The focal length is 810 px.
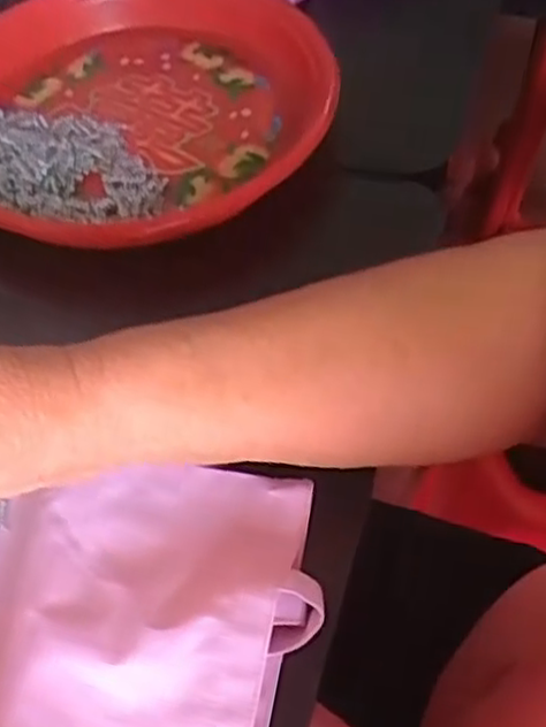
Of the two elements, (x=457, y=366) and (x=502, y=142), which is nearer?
(x=457, y=366)

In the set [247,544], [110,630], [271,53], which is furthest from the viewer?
[271,53]

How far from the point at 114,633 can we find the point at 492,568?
0.341m

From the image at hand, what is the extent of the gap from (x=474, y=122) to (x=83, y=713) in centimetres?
147.9

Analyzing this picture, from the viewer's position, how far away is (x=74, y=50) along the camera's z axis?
1.879 ft

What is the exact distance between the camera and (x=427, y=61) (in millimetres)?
1380

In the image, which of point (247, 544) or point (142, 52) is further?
point (142, 52)

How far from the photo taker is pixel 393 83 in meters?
1.443

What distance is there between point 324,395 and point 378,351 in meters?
0.025

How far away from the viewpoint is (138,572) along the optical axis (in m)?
0.309

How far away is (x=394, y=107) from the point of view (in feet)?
4.982

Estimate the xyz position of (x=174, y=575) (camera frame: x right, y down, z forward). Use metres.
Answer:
(-0.039, 0.084, 0.308)

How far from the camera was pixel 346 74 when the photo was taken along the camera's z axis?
4.638 ft

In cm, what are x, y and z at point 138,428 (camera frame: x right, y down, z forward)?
(-4.6, 2.3, 27.1)

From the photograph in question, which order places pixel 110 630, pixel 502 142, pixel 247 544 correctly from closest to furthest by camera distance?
pixel 110 630, pixel 247 544, pixel 502 142

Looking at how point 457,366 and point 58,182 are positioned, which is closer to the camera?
point 457,366

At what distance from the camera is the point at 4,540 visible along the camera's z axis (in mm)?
328

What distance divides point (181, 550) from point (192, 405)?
74 mm

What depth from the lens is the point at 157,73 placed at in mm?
544

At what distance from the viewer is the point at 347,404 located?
30.5 cm

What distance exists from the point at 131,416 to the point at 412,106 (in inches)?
53.58

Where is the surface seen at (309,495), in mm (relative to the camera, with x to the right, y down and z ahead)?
(15, 57, 339)

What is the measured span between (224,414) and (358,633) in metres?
0.334
